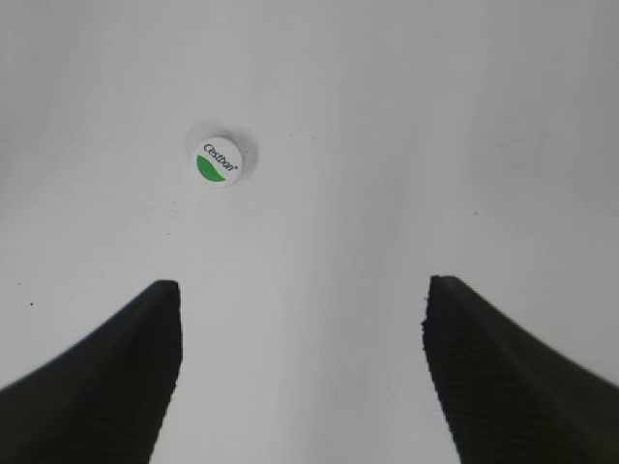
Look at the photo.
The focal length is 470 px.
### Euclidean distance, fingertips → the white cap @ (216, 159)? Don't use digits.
seven inches

